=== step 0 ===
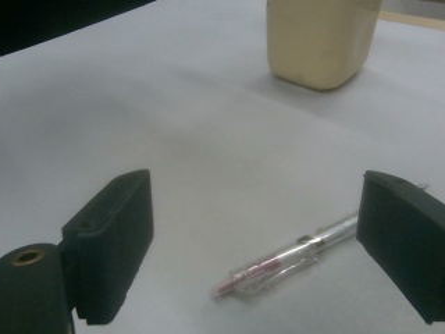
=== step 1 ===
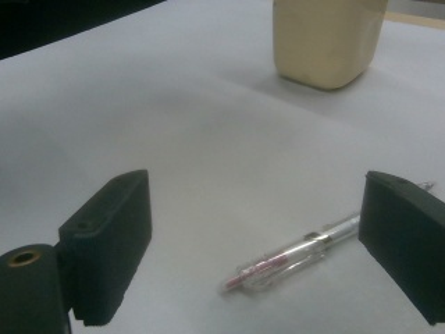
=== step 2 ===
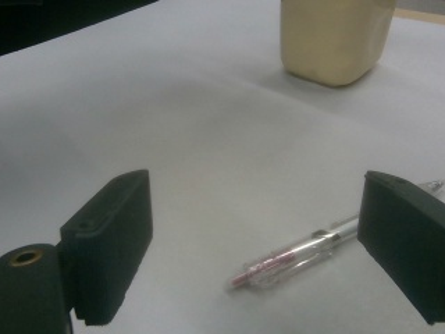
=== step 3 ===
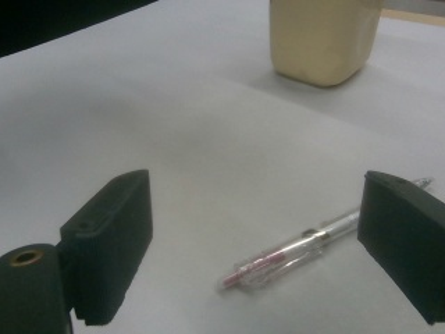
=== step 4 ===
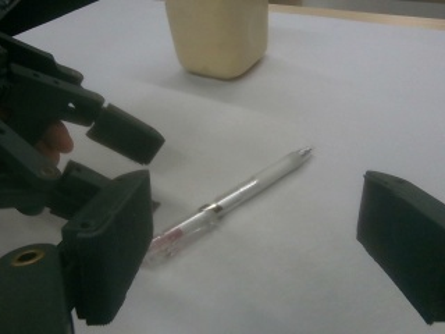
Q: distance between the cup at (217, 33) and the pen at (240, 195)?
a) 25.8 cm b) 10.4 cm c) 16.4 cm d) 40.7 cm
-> c) 16.4 cm
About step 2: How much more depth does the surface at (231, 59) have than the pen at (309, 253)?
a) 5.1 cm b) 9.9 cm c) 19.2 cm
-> c) 19.2 cm
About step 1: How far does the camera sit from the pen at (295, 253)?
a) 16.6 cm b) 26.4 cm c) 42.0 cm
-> a) 16.6 cm
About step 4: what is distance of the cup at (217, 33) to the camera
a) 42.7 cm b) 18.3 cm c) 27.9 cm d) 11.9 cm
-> c) 27.9 cm
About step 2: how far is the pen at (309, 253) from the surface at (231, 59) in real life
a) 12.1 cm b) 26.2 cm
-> b) 26.2 cm
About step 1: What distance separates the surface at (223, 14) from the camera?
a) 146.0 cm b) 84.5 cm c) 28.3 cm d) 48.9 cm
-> d) 48.9 cm
